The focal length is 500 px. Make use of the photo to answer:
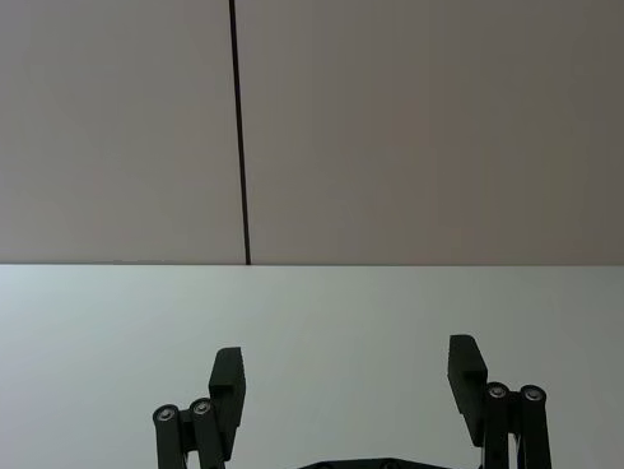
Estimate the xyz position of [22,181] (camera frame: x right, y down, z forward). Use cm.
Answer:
(-25.2, -4.6, 44.4)

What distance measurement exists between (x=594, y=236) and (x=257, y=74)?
334 mm

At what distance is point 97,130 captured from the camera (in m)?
0.415

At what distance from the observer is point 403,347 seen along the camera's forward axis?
38.5 centimetres

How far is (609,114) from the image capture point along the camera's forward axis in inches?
15.22

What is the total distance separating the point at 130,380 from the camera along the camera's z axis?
365 millimetres

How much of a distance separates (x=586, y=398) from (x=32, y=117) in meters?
0.472

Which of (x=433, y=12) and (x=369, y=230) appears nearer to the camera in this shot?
(x=433, y=12)

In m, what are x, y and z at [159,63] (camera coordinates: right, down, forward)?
(-0.117, -0.132, 0.383)

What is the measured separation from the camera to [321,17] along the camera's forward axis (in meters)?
0.359

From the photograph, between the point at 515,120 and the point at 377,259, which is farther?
the point at 377,259

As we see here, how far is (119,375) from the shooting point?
370 millimetres

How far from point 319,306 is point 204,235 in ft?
0.418

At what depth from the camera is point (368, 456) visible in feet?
1.002

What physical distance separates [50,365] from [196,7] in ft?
0.927

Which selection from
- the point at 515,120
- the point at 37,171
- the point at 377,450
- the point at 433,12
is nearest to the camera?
the point at 377,450

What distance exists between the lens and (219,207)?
449mm

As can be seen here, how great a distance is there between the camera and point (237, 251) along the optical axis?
47.3 cm

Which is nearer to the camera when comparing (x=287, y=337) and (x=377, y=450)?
(x=377, y=450)

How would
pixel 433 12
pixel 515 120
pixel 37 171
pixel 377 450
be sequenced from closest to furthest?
pixel 377 450 → pixel 433 12 → pixel 515 120 → pixel 37 171

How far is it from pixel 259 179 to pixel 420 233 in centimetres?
15.4

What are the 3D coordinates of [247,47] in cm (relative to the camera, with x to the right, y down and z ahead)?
(-4.8, -14.1, 37.4)

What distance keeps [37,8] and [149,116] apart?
10.8 centimetres
